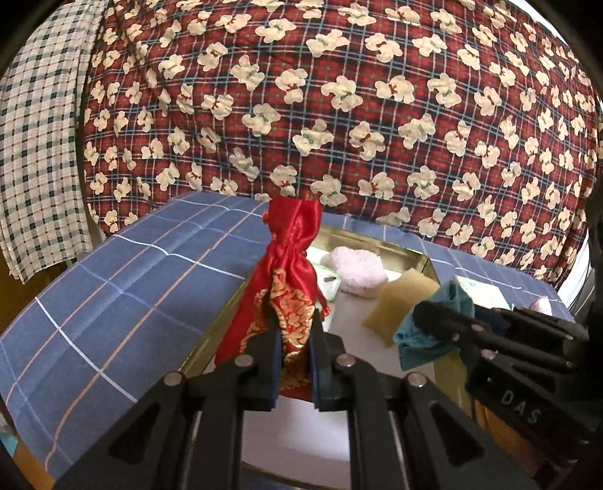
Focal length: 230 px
Tell me the distance from the viewpoint to the surface at (144,266). Give it in metres. Roughly is fine. Answer in JSON.
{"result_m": 0.25}

Of the red pouch at (290,279) and the surface at (124,225), which sits deeper in the scene? Answer in JSON.
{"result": "surface at (124,225)"}

Looking at this photo, is the surface at (284,129) or the surface at (202,239) farther from where the picture was taken? Answer in JSON.
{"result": "surface at (284,129)"}

What's the distance to the surface at (409,132) from the camera position in metres? Roughly is fine. Answer in JSON.
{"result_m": 0.35}

